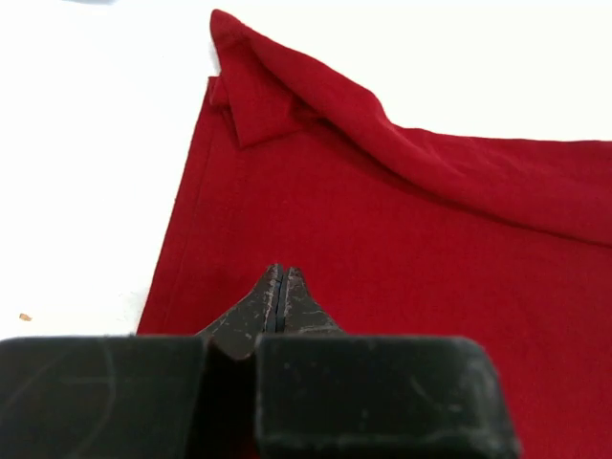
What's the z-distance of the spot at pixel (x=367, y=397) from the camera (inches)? About 1.2 in.
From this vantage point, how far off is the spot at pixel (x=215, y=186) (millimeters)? 220 mm.
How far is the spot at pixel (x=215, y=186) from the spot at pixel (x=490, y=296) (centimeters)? Around 17.9 cm, point to point.
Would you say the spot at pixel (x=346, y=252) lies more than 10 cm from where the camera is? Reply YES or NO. YES.
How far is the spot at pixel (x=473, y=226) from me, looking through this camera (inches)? Maybe 9.2 in.
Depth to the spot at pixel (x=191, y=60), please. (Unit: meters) 0.231 m, roughly.
